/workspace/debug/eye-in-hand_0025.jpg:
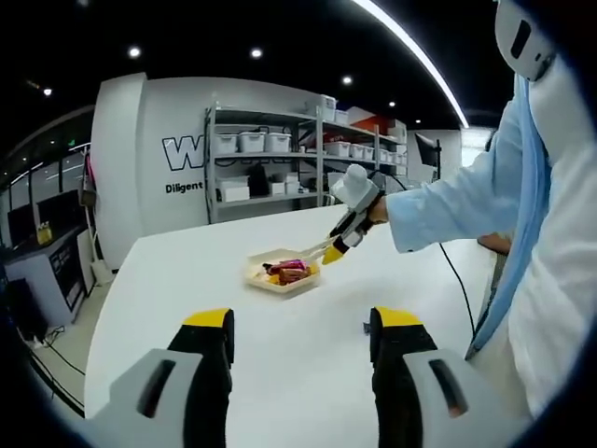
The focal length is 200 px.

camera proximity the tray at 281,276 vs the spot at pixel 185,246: The tray at 281,276.
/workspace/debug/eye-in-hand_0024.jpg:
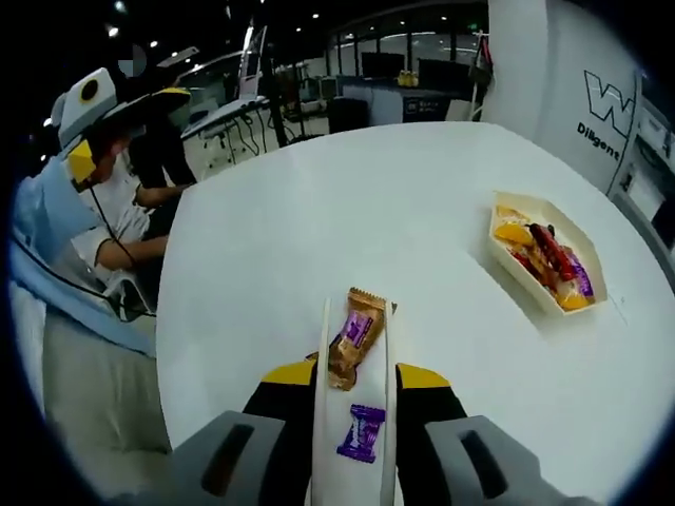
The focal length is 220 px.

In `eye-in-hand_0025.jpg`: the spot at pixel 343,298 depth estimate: 42.7 cm.
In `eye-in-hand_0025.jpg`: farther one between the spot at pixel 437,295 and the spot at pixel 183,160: The spot at pixel 183,160.
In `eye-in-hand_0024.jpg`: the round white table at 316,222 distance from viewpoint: 27.8 cm.
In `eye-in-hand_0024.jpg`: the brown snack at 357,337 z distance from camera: 15.6 cm.
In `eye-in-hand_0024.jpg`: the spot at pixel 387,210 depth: 28.3 cm.
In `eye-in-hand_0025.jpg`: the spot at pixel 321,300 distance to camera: 42.5 cm.
